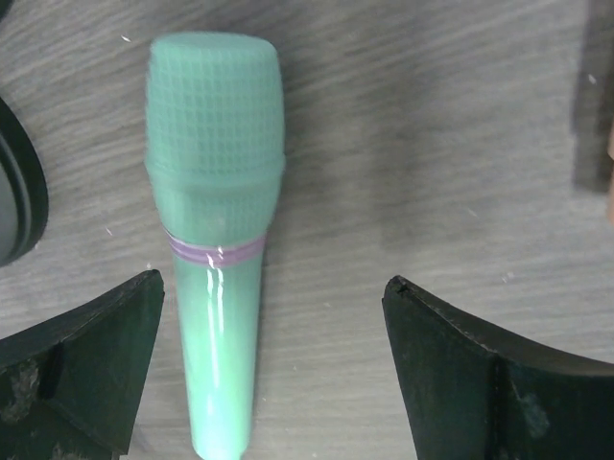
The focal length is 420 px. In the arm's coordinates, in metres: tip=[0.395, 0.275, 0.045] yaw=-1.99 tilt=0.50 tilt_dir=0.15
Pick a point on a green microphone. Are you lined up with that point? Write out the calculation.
Green microphone: pixel (215, 110)
Spot straight below the gripper: (292, 248)
Error right in the picture ≈ -0.011 m
Error up in the picture ≈ 0.063 m
Picture right, in the arm's axes = (cos(yaw), sin(yaw)) = (cos(-1.99), sin(-1.99)) = (-0.407, -0.913)
Picture up, in the arm's axes = (-sin(yaw), cos(yaw)) = (0.913, -0.407)
Move = error right × picture right + error up × picture up = -0.011 × (-0.407, -0.913) + 0.063 × (0.913, -0.407) = (0.062, -0.016) m
New position = tip + move = (0.395, 0.275) + (0.062, -0.016) = (0.457, 0.259) m
Length of the move = √(0.062² + (-0.016)²) = 0.064 m
Lined up (within 0.02 m)? 0.064 ≥ 0.02, so no
